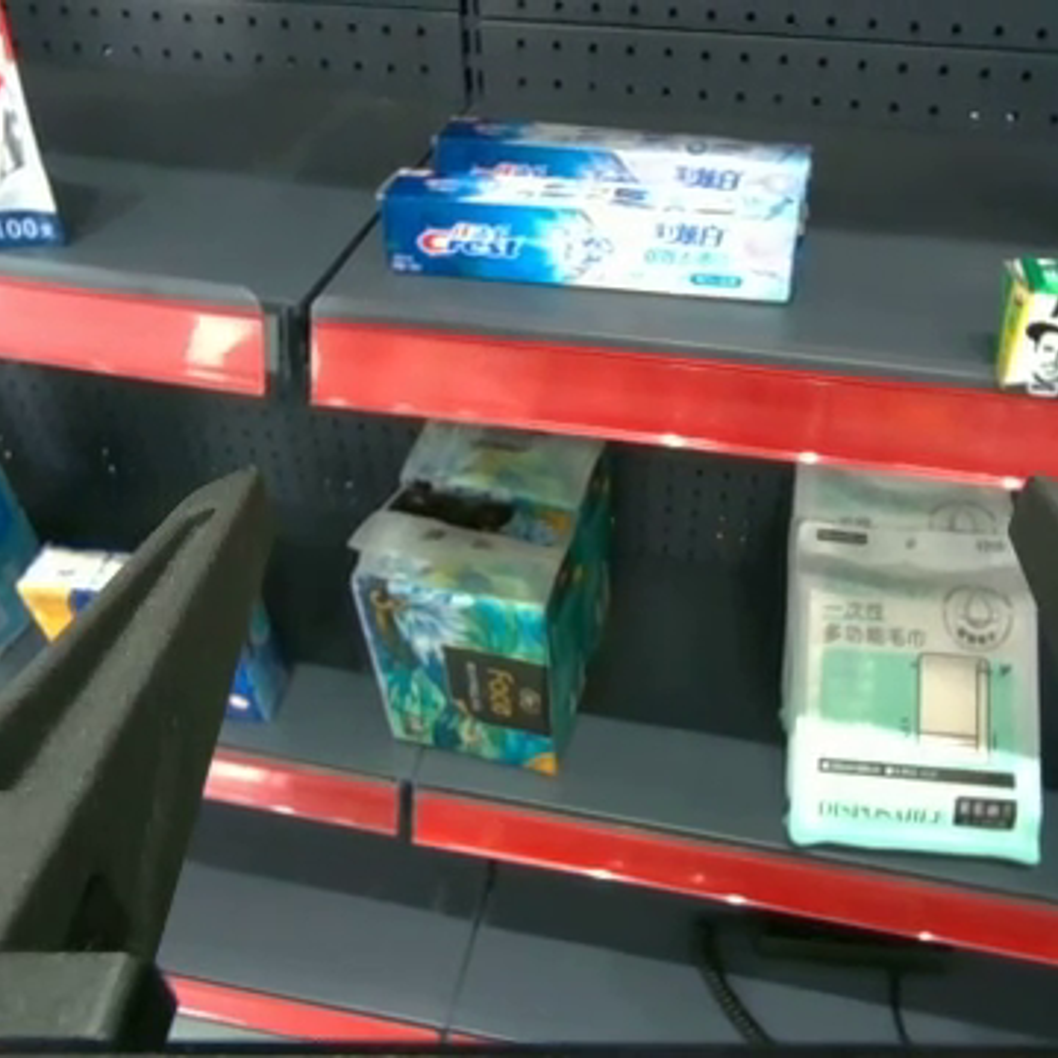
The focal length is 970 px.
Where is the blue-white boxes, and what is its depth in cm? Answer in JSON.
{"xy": [592, 216], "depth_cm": 44.6}
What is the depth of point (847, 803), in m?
0.674
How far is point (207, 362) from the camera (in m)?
0.462
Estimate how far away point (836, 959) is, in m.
0.972
